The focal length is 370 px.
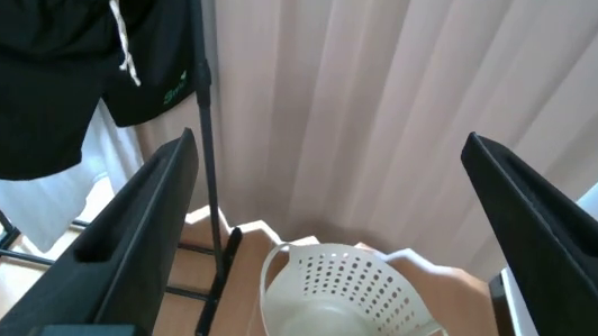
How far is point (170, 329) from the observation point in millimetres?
1119

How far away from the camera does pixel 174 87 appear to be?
3.073 feet

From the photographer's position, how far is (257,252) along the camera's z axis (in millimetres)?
1370

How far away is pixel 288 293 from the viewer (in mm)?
1092

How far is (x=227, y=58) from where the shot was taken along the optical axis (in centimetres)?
86.7

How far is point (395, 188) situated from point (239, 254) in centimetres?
61.5

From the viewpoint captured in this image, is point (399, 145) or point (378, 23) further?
point (399, 145)

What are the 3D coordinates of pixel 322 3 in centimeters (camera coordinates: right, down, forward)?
(4.8, -34.2, 74.9)

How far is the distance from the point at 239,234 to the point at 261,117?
57.3 centimetres

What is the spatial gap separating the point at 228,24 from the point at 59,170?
46.0 centimetres

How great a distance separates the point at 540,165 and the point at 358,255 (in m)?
0.576

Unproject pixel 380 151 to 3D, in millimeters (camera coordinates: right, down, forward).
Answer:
(234, -49, 1044)

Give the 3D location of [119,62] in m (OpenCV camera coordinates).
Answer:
(-0.322, -0.190, 0.651)

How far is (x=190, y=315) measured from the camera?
1.159m

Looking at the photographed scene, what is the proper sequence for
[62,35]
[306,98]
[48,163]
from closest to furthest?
[62,35], [48,163], [306,98]

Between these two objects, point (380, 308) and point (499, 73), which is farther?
point (380, 308)

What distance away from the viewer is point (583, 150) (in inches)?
37.55

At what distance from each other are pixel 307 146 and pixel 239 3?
0.445 m

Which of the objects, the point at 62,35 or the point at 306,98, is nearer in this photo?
the point at 62,35

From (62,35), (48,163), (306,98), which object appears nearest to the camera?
(62,35)

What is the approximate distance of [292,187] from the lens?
1225 mm

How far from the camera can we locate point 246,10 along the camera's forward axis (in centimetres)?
78.4

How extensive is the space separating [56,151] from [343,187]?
0.787m
